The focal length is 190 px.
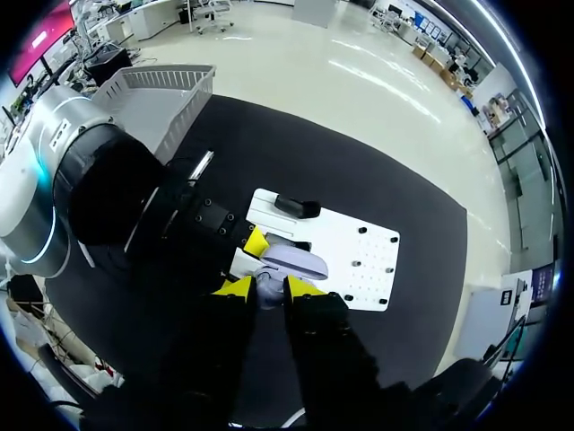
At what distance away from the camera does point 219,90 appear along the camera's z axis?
15.84 inches

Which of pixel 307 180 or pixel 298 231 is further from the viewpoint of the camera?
pixel 307 180

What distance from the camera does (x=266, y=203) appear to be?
30.5 cm

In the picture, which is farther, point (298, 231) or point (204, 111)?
point (204, 111)

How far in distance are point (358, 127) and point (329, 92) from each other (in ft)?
0.397

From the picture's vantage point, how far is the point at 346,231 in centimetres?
31.1

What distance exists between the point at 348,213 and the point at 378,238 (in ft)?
0.252

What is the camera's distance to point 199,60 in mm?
406

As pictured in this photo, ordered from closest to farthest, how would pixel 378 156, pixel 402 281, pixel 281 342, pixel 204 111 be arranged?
pixel 281 342, pixel 402 281, pixel 204 111, pixel 378 156

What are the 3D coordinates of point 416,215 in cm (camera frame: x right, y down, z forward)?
(32.5, 1.3, 35.2)

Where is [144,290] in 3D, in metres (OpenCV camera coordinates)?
(-0.219, 0.135, 0.240)

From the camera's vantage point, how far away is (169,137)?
0.876 feet

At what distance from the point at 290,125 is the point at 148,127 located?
0.316 m

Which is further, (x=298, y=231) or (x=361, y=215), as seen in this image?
(x=361, y=215)

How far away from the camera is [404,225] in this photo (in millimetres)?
338

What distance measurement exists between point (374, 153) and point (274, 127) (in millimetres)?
229

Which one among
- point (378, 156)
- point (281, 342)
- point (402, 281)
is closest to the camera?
point (281, 342)

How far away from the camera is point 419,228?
344 mm

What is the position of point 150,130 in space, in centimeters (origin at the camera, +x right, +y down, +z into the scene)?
(-27.6, -17.3, 32.3)

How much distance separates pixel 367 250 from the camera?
30.7cm

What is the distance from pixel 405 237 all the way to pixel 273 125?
36.3 centimetres

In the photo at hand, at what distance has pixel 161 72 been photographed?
1.007 feet

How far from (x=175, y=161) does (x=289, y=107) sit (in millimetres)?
293
